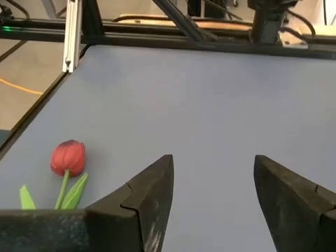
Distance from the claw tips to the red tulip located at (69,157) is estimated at 20.7 cm.
